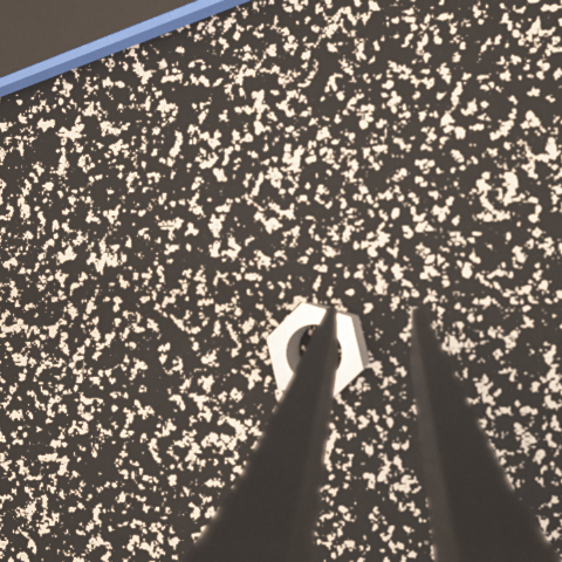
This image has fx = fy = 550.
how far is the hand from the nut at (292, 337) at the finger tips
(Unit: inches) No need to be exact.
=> 2 inches
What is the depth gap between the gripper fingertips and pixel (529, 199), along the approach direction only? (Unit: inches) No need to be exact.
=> 2 inches
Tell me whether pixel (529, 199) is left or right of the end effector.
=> Right
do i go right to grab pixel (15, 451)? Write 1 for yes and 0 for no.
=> 0
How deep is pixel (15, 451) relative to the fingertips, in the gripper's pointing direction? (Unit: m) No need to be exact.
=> 0.04 metres
